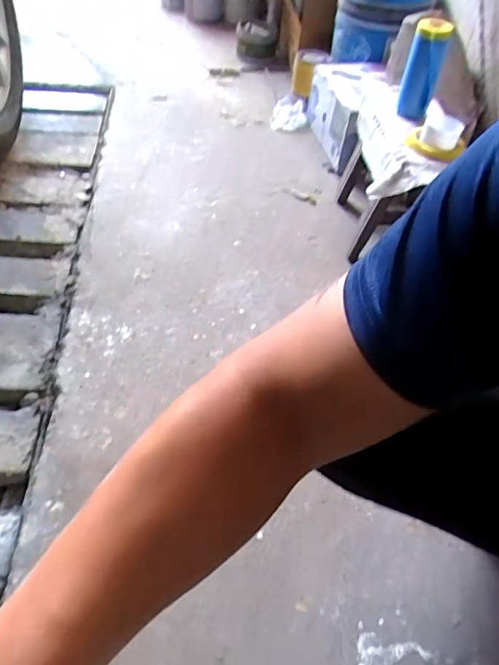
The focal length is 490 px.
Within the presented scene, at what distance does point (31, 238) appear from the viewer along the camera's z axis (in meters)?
1.063

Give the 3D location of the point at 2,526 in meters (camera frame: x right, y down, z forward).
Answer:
(-0.335, 0.263, 0.671)

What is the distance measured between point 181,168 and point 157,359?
0.621 m

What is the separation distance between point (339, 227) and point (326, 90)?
46.1 centimetres

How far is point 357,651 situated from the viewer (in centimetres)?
57.3

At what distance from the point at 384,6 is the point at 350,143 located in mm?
531

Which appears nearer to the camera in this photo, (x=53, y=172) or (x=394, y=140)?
(x=394, y=140)

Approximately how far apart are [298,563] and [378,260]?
1.608ft

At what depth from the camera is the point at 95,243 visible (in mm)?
1035

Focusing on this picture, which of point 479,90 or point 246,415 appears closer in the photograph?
point 246,415

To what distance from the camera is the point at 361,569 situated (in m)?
0.633

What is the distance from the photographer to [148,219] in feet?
3.612

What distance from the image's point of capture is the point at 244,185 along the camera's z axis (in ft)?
4.087

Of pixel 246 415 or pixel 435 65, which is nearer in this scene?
pixel 246 415

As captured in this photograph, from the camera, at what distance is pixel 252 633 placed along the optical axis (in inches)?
22.54

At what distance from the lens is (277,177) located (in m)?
1.242

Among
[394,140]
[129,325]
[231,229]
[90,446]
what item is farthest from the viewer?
[231,229]

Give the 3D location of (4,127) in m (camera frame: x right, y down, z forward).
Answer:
(-0.560, -0.468, 1.131)

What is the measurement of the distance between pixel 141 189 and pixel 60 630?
1051 mm

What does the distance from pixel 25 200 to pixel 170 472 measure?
105.8 cm

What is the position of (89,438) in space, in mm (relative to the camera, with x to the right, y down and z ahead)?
(-231, 153, 713)

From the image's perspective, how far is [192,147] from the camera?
1331 mm

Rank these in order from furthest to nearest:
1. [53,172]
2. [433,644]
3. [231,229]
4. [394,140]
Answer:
[53,172] > [231,229] > [394,140] > [433,644]
